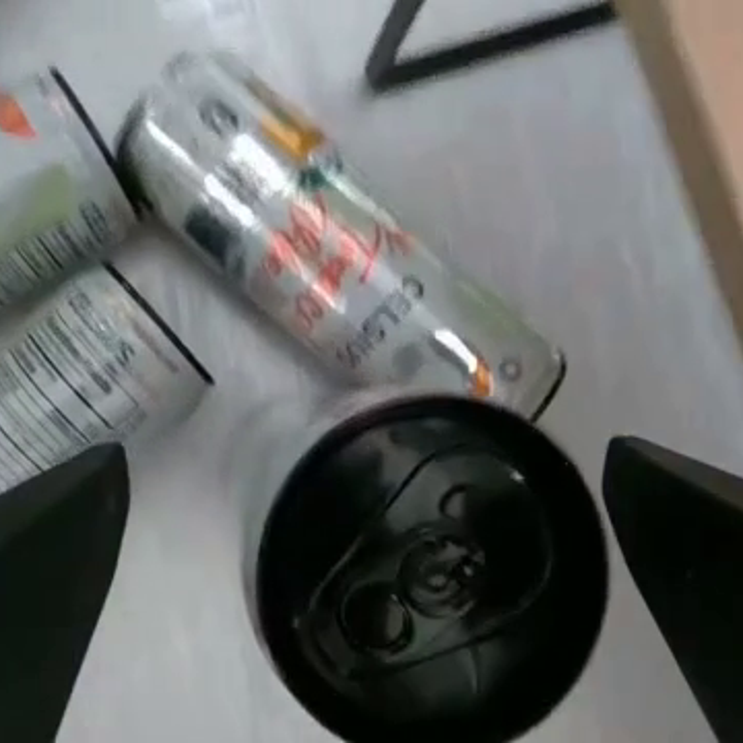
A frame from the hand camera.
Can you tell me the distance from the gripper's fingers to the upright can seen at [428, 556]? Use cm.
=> 1.5cm.
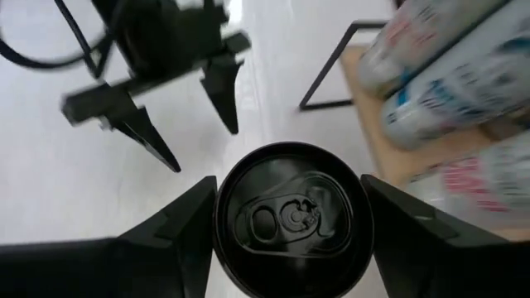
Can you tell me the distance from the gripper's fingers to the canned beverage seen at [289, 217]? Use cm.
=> 1.9cm.
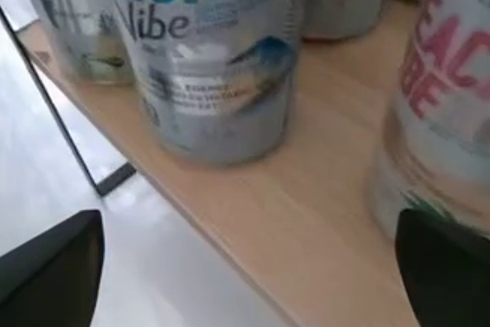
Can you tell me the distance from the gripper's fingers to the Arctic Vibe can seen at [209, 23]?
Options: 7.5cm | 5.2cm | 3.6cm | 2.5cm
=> 5.2cm
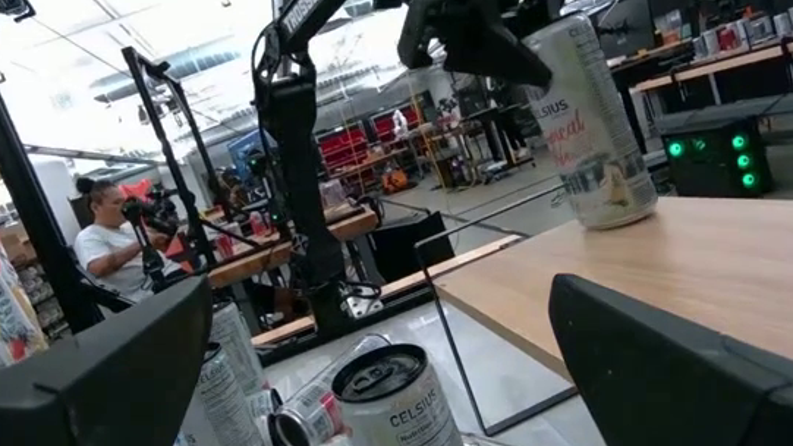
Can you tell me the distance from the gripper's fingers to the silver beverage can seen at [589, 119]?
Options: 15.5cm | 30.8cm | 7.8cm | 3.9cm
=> 30.8cm
